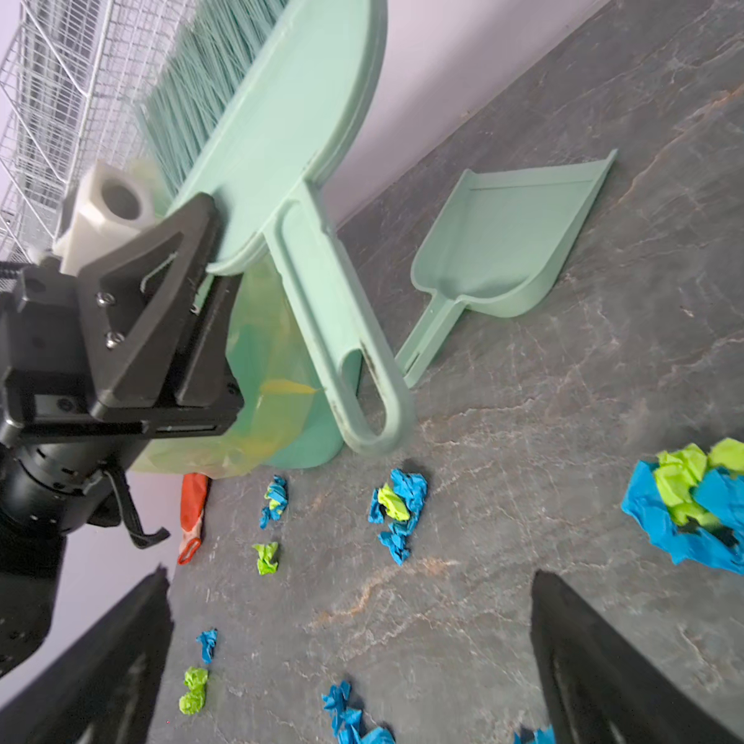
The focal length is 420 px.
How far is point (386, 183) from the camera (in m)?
0.561
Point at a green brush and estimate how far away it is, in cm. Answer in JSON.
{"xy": [221, 39], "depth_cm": 15.9}
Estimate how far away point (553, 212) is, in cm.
31.7
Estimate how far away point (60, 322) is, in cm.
17.6
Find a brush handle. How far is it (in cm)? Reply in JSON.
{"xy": [328, 303], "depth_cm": 12.2}
